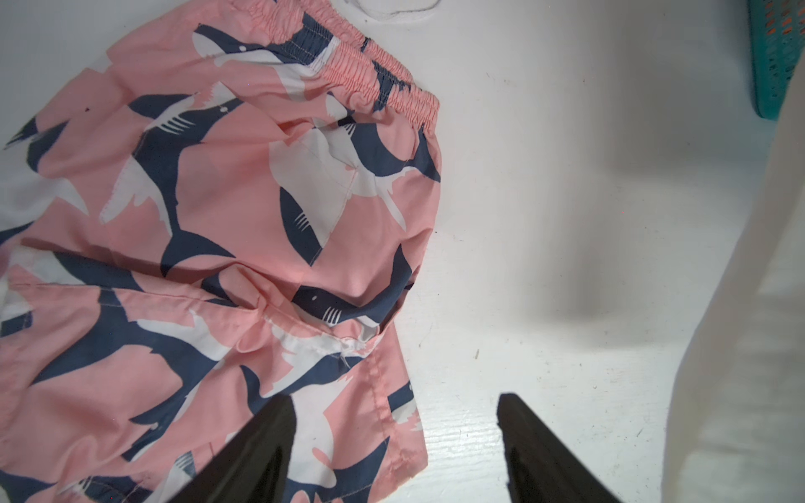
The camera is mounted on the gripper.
Should the TCP slide left or right to align with the ribbed waistband located at x=359, y=67? Answer: That's left.
State the distance between the gripper fingertips and the pink shorts located at x=219, y=189. Answer: roughly 0.152 metres
Tool tip moves 0.3 metres along its heading. Still short of the ribbed waistband located at x=359, y=67 afterwards? Answer: no
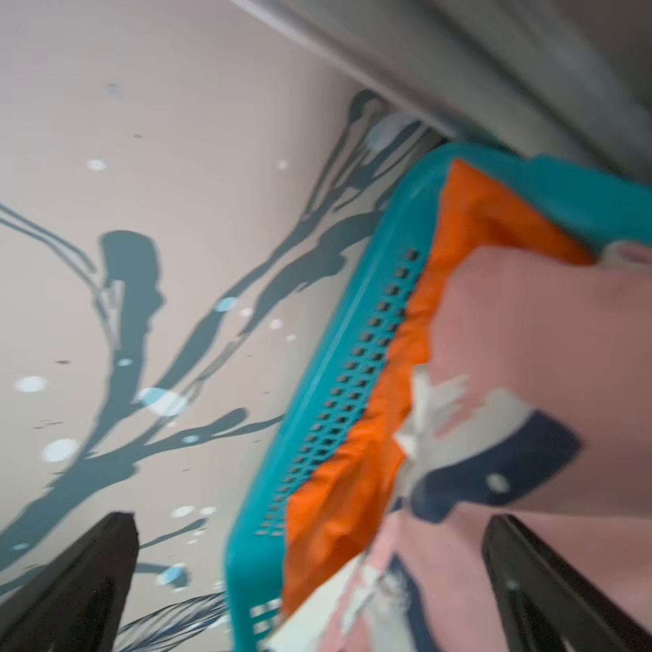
Should the TCP slide left or right to align with the basket located at x=606, y=209? Answer: That's right.
Tool tip moves 0.1 metres along its heading. Still short of the basket located at x=606, y=209 afterwards? Answer: no
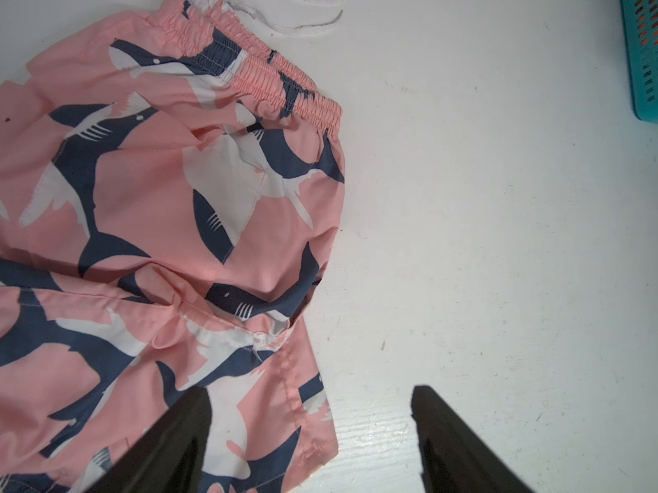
Should the TCP slide left or right to align with the ribbed waistband located at x=228, y=54? Answer: That's left.
Tool tip moves 0.3 metres along its heading. Still short of the pink shorts located at x=134, y=189 afterwards? Answer: no
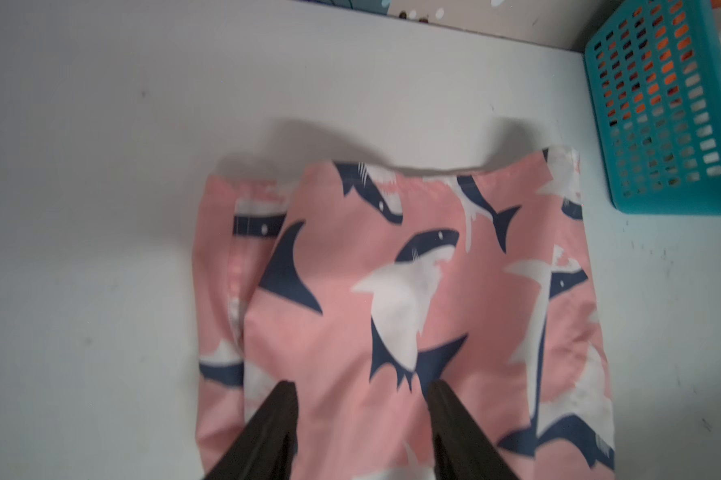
Tool tip moves 0.14 metres along its heading. Still short of the pink shorts located at x=374, y=280 afterwards? Answer: no
